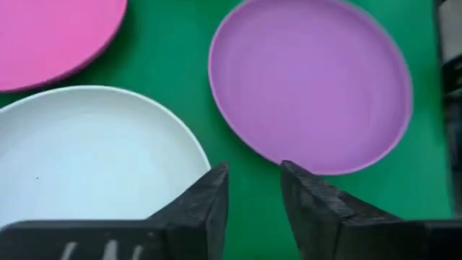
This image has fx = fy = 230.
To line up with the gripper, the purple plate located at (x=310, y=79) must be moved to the left in this image.
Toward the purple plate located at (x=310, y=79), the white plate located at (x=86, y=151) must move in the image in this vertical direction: up.
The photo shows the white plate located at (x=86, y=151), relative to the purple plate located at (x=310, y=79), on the left.
